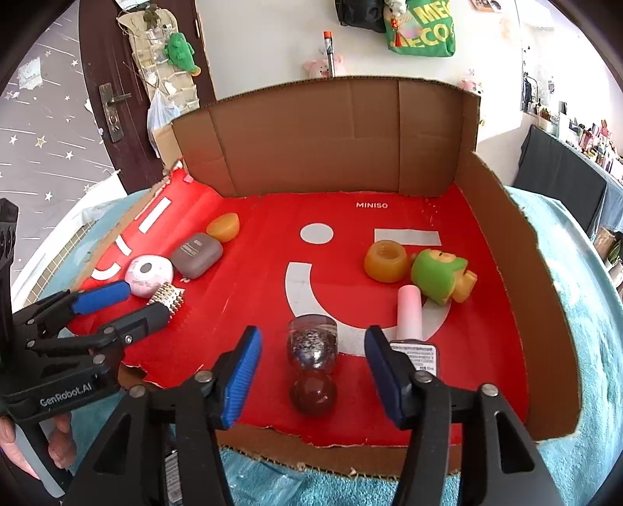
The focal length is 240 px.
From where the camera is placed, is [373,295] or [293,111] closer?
[373,295]

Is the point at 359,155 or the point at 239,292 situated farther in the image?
the point at 359,155

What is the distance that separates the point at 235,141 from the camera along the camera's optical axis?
24.9 centimetres

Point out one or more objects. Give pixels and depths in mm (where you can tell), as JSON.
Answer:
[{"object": "dark door", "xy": [117, 97]}, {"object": "orange cup", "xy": [386, 261], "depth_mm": 174}, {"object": "green toy", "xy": [440, 274], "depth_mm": 141}, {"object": "pink tube", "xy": [409, 311], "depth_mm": 142}, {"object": "glitter bottle", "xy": [312, 346], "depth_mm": 127}]

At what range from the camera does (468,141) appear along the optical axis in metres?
0.175

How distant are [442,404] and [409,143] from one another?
0.240 meters

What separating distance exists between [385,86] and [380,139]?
6.0 cm

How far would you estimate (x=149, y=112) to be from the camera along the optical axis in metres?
0.658

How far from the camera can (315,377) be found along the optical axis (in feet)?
0.388

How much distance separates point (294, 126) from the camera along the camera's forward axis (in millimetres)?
225

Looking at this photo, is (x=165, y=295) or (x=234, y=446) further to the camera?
(x=165, y=295)

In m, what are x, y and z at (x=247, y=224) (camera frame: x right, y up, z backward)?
(-0.074, 0.052, -0.259)

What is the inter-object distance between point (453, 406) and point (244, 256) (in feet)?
0.671

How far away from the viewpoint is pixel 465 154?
185 mm

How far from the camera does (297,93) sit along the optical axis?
0.195m

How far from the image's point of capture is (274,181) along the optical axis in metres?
0.283

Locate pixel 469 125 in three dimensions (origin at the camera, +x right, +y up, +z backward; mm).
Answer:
(154, 141, -163)

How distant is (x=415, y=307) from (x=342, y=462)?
0.338ft
